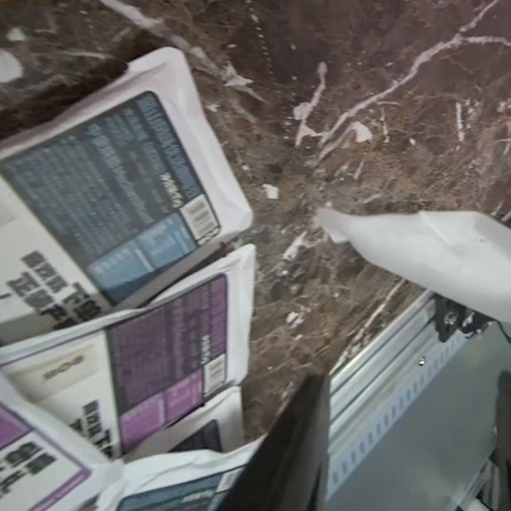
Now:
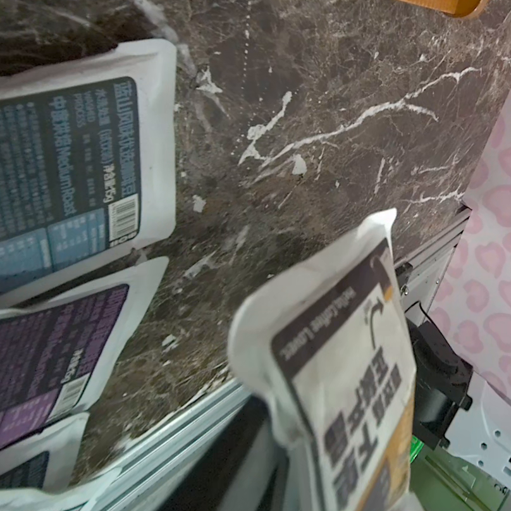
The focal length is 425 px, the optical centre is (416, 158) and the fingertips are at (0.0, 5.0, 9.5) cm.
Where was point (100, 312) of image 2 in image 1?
[209, 301]
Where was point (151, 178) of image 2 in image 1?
[211, 177]
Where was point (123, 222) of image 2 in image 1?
[201, 222]
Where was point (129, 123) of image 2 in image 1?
[167, 132]
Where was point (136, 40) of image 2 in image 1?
[144, 56]
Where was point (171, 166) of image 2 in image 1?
[224, 162]
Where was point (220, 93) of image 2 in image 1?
[251, 84]
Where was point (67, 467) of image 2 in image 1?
[237, 431]
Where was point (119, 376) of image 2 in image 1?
[258, 353]
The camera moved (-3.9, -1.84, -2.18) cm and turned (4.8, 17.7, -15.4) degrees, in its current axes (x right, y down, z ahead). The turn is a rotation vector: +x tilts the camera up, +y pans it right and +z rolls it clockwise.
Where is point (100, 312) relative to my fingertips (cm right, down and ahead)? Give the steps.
In image 1: (209, 301)
Lens distortion: small
With the camera's turn undone = (209, 301) rotated by (-4.8, -17.7, 15.4) degrees = (-50, 286)
Disparity in x = -50 − 100 = -150 px
Pixels from centre = -50 − 416 = -466 px
Depth = (focal length × move right − pixels from centre × move ahead) ÷ disparity = (425 × (-3.9) − (-466) × (-2.18)) ÷ (-150) = (-1657.5 − 1015.88) ÷ (-150) = -2673.38 ÷ (-150) = 17.8 cm
Right of the camera ≈ -13.2 cm
Down from the camera ≈ 6.1 cm
Offset = (right, down, depth) − fingertips = (-13.2, 6.1, 17.8) − (0.0, 5.0, 9.5) = (-13.2, 1.1, 8.3) cm
Would closing now pinch that exact spot? no
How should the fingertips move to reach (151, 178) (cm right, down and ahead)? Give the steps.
In image 1: (211, 177)
Lens distortion: small
With the camera's turn undone = (211, 177) rotated by (-4.8, -17.7, 15.4) degrees = (12, 132)
Disparity in x = 12 − 151 = -139 px
Pixels from centre = 12 − 416 = -404 px
Depth = (focal length × move right − pixels from centre × move ahead) ÷ disparity = (425 × (-3.9) − (-404) × (-2.18)) ÷ (-139) = (-1657.5 − 880.72) ÷ (-139) = -2538.22 ÷ (-139) = 18.3 cm
Right of the camera = (x − centre x) × depth ÷ focal length = (151 − 416) × 18.3 ÷ 425 = -11.4 cm
Down from the camera = (y − centre y) × depth ÷ focal length = (178 − 158) × 18.3 ÷ 425 = 0.9 cm
Offset = (right, down, depth) − fingertips = (-11.4, 0.9, 18.3) − (0.0, 5.0, 9.5) = (-11.4, -4.1, 8.8) cm
Would closing now pinch that exact spot? no
